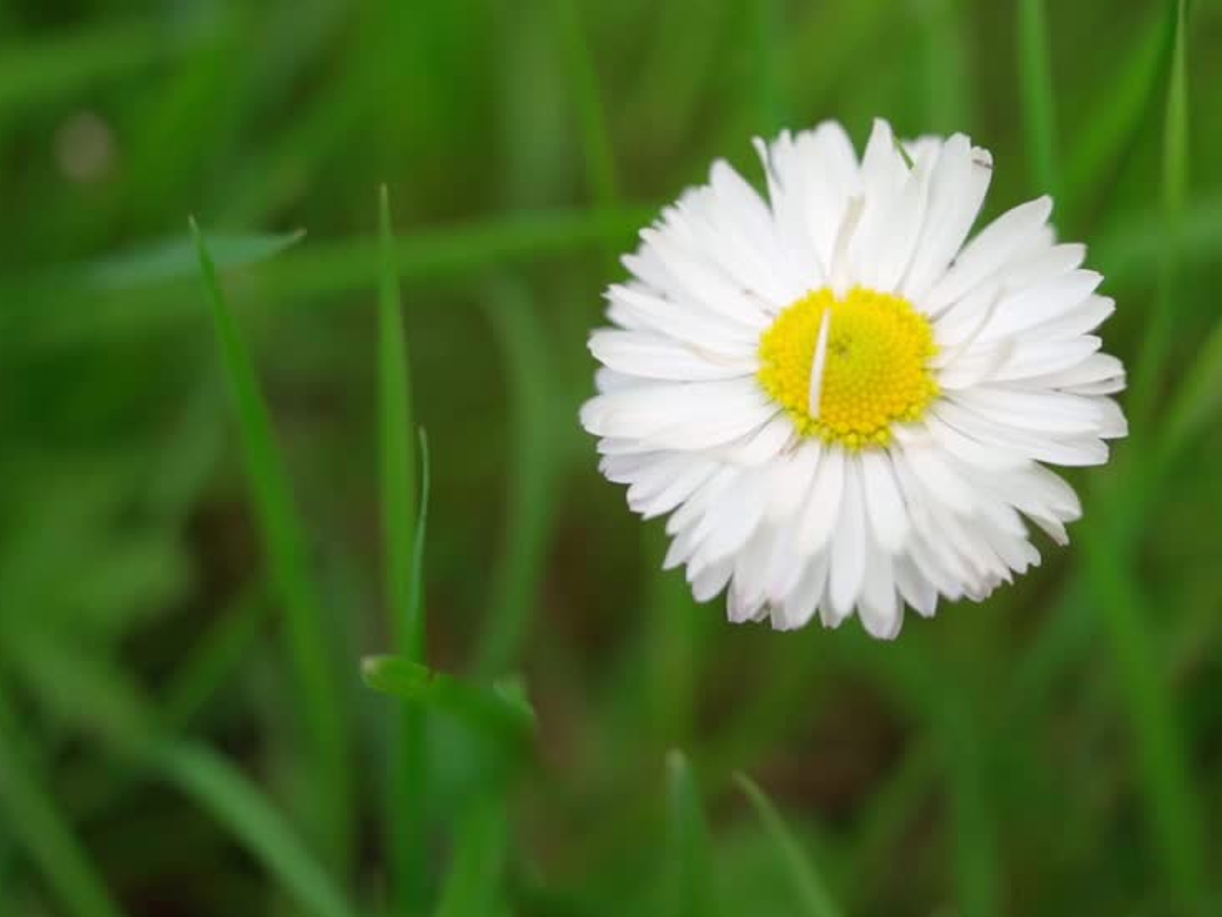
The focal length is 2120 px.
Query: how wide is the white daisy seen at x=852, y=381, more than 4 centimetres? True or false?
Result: false
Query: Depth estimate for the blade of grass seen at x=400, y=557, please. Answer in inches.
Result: 4 inches, roughly.
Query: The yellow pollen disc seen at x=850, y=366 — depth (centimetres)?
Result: 9 centimetres, roughly.
